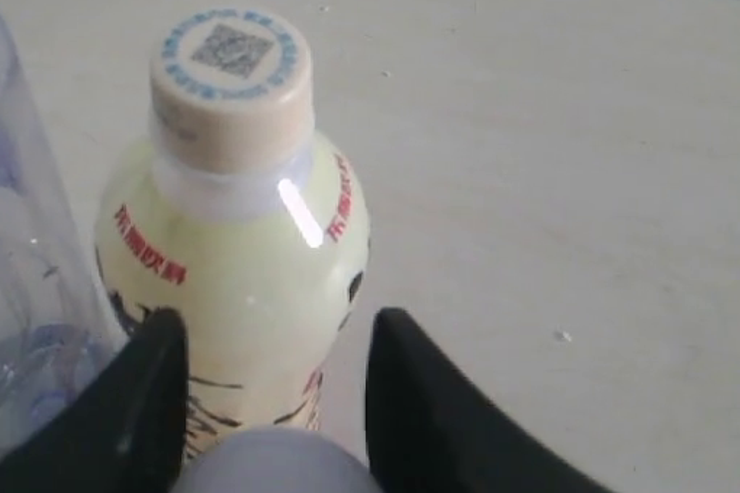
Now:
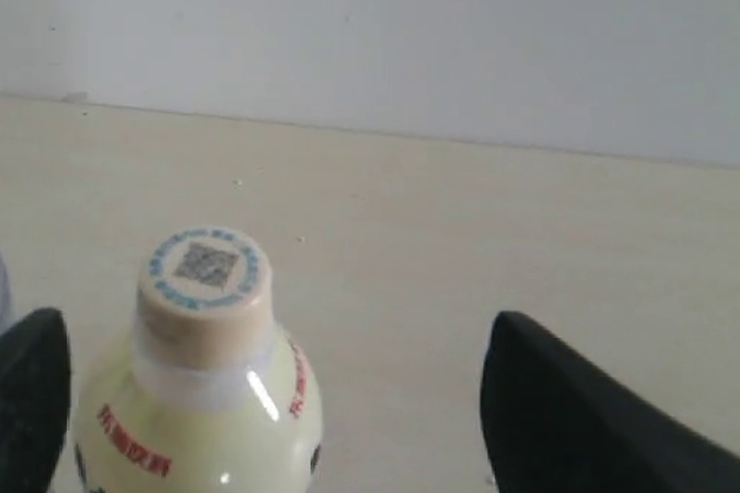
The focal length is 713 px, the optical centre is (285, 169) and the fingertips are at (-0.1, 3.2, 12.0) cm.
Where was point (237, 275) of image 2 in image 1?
[267, 65]
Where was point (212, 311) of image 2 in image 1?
[231, 103]
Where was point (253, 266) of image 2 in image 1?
[289, 56]
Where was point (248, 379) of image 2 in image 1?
[279, 190]
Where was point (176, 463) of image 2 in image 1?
[191, 272]
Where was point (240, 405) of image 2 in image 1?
[267, 218]
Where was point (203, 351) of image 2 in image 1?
[221, 151]
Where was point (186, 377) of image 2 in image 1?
[204, 181]
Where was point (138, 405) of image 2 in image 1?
[156, 208]
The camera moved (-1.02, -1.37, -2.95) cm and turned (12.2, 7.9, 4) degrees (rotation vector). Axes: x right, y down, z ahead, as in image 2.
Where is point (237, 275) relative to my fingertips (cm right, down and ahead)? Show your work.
In image 1: (267, 65)
Lens distortion: small
With the camera's turn undone = (267, 65) rotated by (-12.2, -7.9, -4) degrees = (166, 222)
Disparity in x = 166 - 237 = -71 px
Pixels from centre = 166 - 285 = -119 px
Depth = (focal length * move right - pixels from centre * move ahead) / disparity = (713 * (-1.02) - (-119) * (-2.95)) / (-71) = (-727.26 - 351.05) / (-71) = -1078.31 / (-71) = 15.2 cm
Right of the camera = (x - centre x) * depth / focal length = (237 - 285) * 15.2 / 713 = -1.0 cm
Down from the camera = (y - centre y) * depth / focal length = (275 - 169) * 15.2 / 713 = 2.3 cm
From the fingertips = (right, down, depth) - fingertips = (-1.0, 2.3, 15.2) - (-0.1, 3.2, 12.0) = (-0.9, -0.9, 3.2) cm
Would the fingertips close on that exact spot? no
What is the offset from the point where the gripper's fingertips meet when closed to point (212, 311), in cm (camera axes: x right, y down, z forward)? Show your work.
In image 1: (231, 103)
Lens distortion: small
With the camera's turn undone = (231, 103) rotated by (-12.2, -7.9, -4) degrees = (131, 263)
Disparity in x = 131 - 212 = -81 px
Pixels from centre = 131 - 285 = -154 px
Depth = (focal length * move right - pixels from centre * move ahead) / disparity = (713 * (-1.02) - (-154) * (-2.95)) / (-81) = (-727.26 - 454.3) / (-81) = -1181.56 / (-81) = 14.6 cm
Right of the camera = (x - centre x) * depth / focal length = (212 - 285) * 14.6 / 713 = -1.5 cm
Down from the camera = (y - centre y) * depth / focal length = (311 - 169) * 14.6 / 713 = 2.9 cm
From the fingertips = (right, down, depth) - fingertips = (-1.5, 2.9, 14.6) - (-0.1, 3.2, 12.0) = (-1.4, -0.3, 2.6) cm
Would the fingertips close on that exact spot? no
